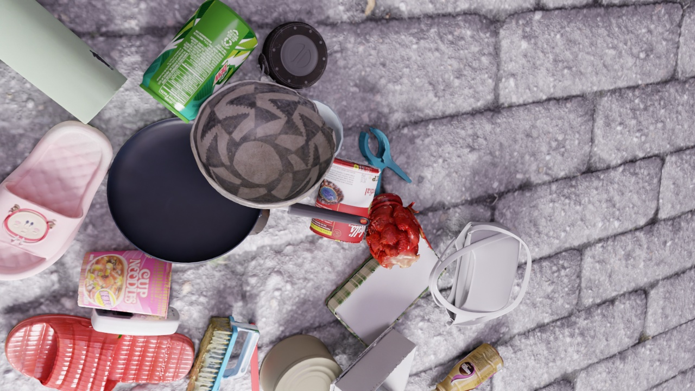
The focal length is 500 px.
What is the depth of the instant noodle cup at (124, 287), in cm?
66.4
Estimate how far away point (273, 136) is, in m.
0.609
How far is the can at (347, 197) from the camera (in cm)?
77.0
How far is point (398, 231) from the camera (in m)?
0.748
